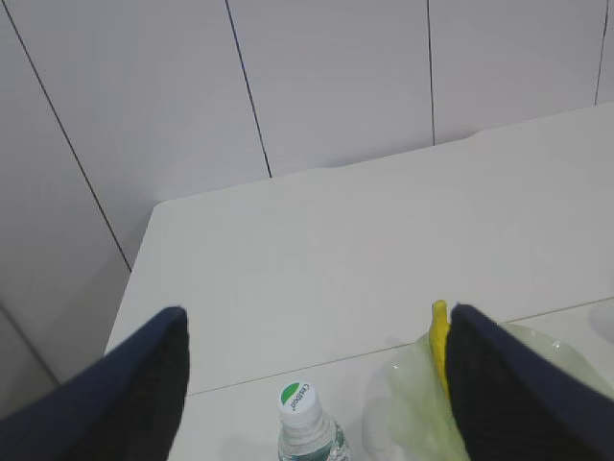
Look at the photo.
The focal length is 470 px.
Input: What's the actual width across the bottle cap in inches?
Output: 1.2
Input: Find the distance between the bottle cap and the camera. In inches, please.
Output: 14.0
